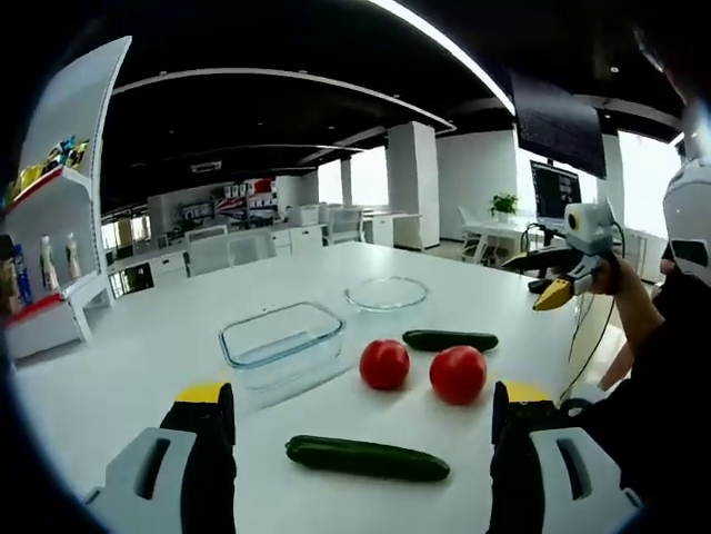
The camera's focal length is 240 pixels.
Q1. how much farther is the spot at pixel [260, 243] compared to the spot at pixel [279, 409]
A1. 91 centimetres

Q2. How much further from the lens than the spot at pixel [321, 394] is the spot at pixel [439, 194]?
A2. 456 centimetres

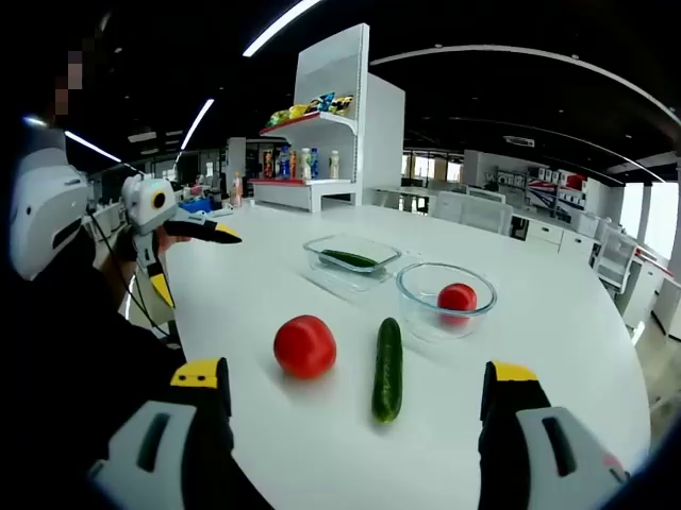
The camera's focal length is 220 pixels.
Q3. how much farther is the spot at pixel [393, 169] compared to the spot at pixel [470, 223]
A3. 220 centimetres

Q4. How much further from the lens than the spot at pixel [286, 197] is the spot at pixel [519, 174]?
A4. 311 centimetres

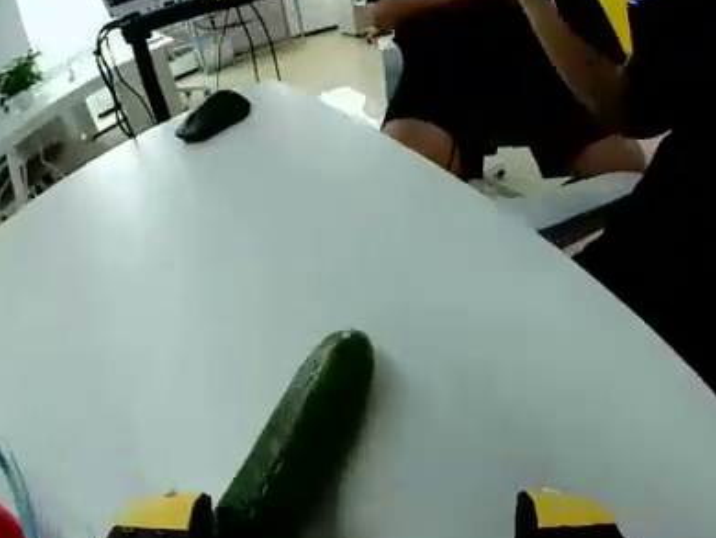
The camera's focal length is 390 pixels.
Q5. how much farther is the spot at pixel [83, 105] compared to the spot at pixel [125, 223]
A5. 217 centimetres

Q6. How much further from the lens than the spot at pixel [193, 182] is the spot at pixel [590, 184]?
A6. 6 centimetres

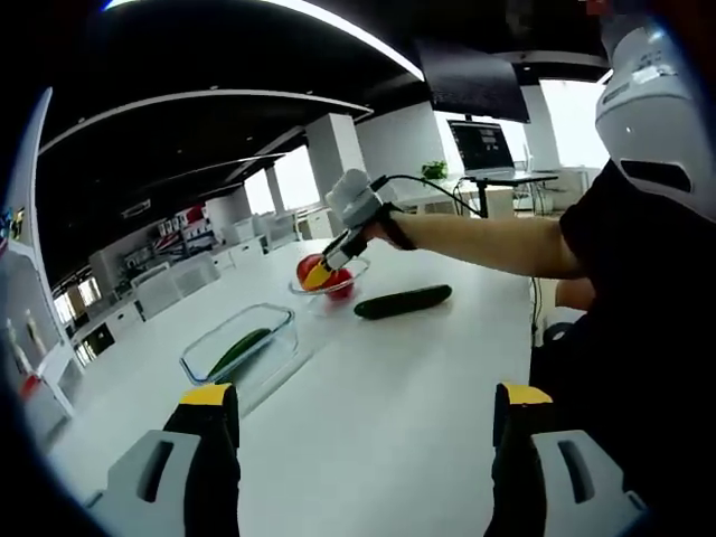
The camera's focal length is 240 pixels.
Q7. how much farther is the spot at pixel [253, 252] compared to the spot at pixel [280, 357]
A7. 206 centimetres

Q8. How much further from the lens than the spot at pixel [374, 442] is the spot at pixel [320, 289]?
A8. 23 centimetres

